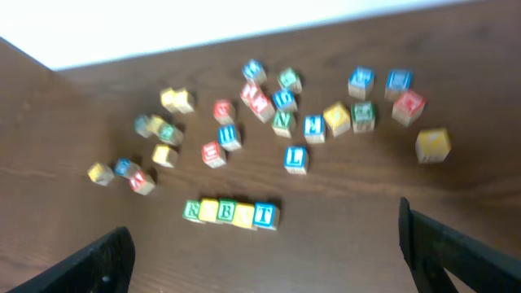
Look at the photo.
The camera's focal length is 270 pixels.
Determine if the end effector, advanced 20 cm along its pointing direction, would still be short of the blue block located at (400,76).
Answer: Yes.
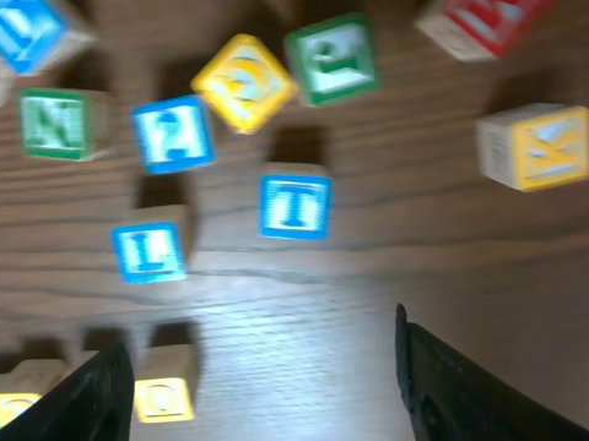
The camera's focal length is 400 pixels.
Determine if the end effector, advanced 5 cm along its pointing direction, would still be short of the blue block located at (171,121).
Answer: Yes.
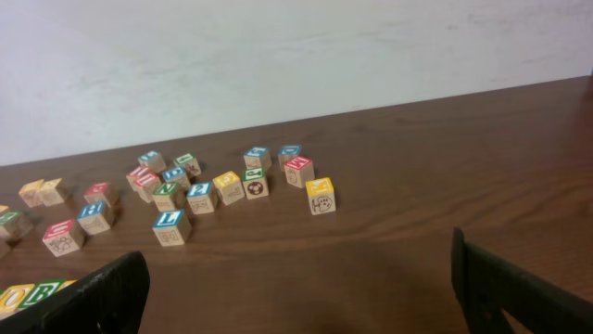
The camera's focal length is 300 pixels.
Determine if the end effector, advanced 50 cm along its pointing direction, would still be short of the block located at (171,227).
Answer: No.
